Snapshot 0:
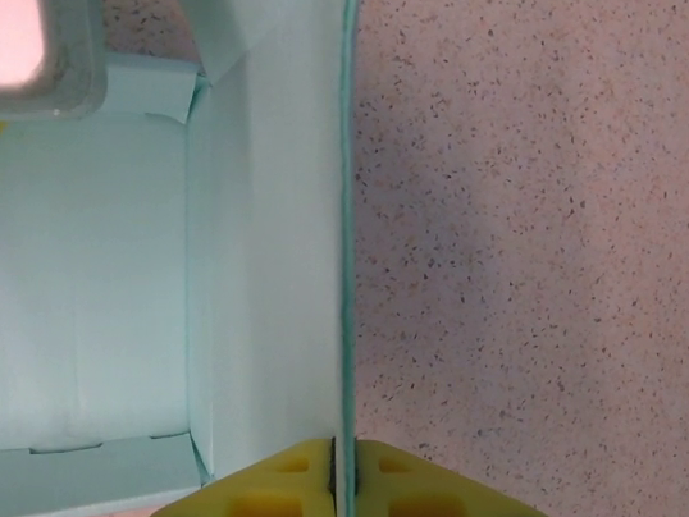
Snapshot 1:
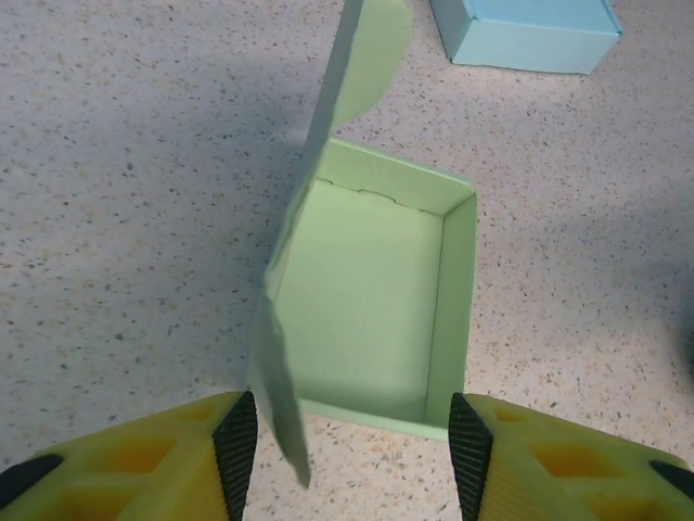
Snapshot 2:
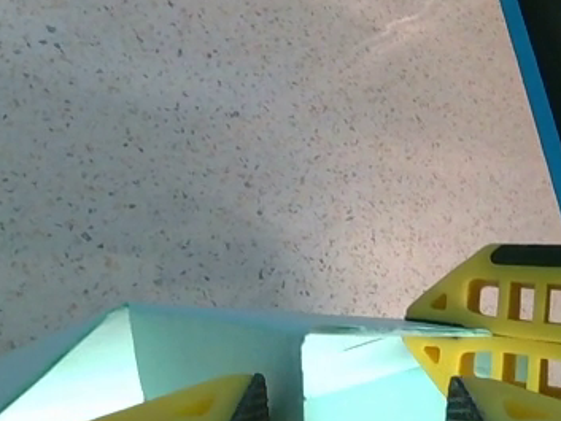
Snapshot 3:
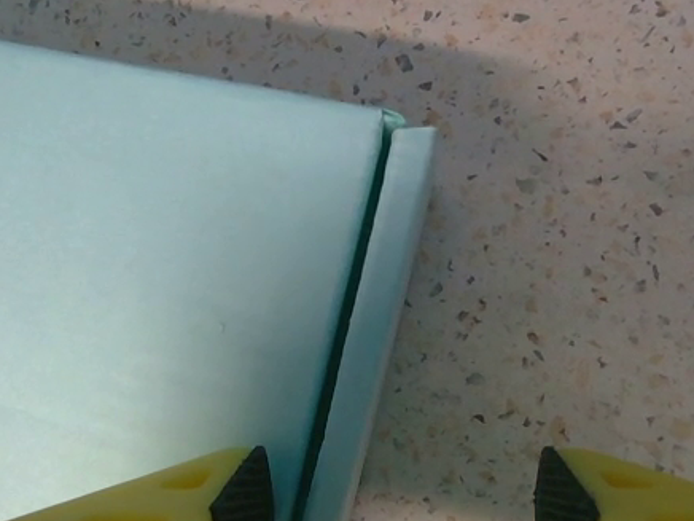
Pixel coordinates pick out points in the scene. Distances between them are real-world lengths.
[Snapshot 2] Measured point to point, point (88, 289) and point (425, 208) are 27 cm apart.
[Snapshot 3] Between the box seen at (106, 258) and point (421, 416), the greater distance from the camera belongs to point (421, 416).
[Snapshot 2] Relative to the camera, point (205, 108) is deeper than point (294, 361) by 27 cm.
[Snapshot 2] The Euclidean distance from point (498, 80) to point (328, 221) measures 32 cm.
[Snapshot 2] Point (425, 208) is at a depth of 46 cm.
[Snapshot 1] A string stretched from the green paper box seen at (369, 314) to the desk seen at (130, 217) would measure 15 cm.
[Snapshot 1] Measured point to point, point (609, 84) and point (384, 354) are 36 cm apart.
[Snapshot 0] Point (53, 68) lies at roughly 7 cm from the camera.
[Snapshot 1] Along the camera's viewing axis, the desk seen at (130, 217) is 25 cm out.
